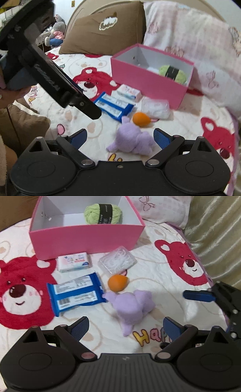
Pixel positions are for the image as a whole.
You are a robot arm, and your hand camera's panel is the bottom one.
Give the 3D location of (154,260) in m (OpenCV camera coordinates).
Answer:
(0.109, -0.107, 0.395)

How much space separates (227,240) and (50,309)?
86.2cm

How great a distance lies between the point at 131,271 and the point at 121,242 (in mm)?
89

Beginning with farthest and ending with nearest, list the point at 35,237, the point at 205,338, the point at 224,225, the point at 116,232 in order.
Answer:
the point at 224,225 > the point at 116,232 > the point at 35,237 > the point at 205,338

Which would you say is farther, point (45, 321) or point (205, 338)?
point (45, 321)

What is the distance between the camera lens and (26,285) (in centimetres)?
26.2

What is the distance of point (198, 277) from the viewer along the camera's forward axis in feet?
1.388

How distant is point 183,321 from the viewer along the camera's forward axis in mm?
334

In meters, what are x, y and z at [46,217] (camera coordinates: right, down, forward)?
(-0.265, -0.264, 0.344)

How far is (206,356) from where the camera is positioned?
52 millimetres

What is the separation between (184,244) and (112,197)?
35.0cm

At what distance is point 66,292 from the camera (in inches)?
10.62

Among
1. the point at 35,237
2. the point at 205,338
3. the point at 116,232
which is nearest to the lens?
the point at 205,338

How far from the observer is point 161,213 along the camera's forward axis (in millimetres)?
440

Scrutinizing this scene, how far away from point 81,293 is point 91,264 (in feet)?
0.323

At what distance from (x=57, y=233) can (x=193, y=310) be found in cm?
42.7

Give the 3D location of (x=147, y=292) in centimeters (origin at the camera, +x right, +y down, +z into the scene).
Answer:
(6.5, -0.4, 31.0)

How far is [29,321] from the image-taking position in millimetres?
233

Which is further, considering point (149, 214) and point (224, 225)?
point (224, 225)

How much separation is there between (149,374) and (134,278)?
0.316 m

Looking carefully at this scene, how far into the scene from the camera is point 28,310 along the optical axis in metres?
0.243

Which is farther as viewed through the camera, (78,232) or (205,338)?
(78,232)

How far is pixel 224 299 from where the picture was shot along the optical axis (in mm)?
144
